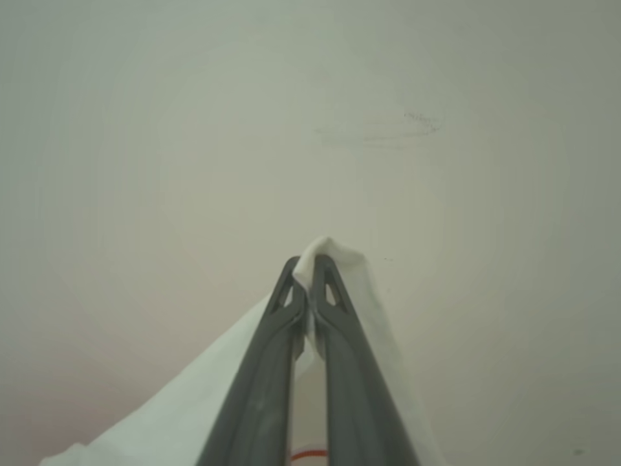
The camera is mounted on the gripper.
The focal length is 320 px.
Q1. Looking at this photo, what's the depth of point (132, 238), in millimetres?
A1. 317 millimetres.

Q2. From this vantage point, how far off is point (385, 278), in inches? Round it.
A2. 10 inches.

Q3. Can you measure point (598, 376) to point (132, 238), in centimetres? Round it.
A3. 43 centimetres.

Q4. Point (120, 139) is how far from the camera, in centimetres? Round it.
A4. 34 centimetres.

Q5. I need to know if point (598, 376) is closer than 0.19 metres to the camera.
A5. No.

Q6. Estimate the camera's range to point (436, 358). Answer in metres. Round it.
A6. 0.26 metres.

